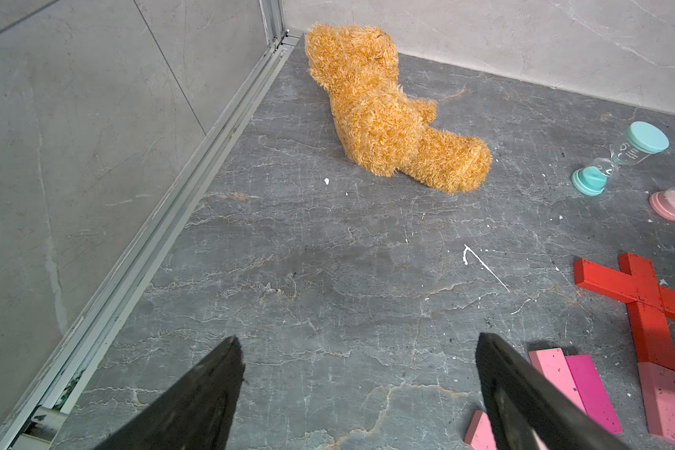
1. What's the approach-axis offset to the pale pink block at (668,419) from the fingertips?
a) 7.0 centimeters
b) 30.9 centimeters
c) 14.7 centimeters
a
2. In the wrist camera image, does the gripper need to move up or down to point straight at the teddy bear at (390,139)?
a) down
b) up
b
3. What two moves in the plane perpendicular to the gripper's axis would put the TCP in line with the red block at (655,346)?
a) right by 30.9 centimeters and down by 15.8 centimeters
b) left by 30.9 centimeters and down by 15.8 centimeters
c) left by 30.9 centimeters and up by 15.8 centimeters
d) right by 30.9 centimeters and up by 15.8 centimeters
a
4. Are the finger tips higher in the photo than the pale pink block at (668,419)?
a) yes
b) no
a
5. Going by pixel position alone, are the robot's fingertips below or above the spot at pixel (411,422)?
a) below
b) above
b
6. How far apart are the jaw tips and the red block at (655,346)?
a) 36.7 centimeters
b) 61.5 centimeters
a
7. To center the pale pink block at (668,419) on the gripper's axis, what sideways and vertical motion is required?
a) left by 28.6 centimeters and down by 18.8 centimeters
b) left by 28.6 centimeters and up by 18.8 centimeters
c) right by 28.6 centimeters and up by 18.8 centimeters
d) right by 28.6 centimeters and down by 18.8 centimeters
d
